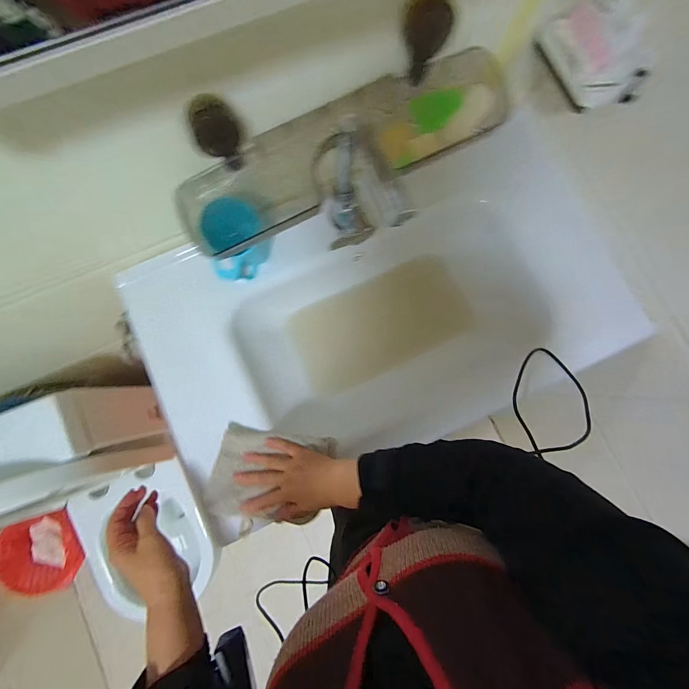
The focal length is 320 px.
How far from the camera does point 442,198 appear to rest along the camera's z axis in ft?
2.095

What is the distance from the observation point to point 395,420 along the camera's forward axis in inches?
21.77

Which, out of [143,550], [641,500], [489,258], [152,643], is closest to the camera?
[152,643]

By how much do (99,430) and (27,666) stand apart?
3.361 feet

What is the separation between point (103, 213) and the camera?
101.7 cm

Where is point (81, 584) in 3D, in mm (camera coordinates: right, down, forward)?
(-1012, 922, 1226)

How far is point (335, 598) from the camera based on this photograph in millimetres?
282

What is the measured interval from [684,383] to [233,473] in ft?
2.608

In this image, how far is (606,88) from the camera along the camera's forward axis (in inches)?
17.08

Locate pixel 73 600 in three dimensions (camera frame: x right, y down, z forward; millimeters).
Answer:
(-1020, 963, 1200)

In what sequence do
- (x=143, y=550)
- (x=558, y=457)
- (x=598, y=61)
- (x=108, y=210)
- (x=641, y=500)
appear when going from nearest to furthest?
(x=143, y=550)
(x=598, y=61)
(x=641, y=500)
(x=558, y=457)
(x=108, y=210)

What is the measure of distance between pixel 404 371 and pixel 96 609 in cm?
162.6

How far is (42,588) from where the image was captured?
3.491 feet

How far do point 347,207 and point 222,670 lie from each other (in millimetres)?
611

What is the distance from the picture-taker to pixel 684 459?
630 mm

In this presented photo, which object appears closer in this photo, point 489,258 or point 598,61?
point 598,61

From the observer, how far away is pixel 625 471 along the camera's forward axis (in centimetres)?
74.5

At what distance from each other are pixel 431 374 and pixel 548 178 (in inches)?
16.12

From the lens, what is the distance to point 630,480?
0.740 m

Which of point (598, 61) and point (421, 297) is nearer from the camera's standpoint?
point (598, 61)

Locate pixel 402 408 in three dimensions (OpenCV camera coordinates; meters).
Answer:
(0.103, 0.113, 0.560)

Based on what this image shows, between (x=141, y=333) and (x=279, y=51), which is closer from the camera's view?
(x=279, y=51)

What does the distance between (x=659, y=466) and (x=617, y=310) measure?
0.387 metres
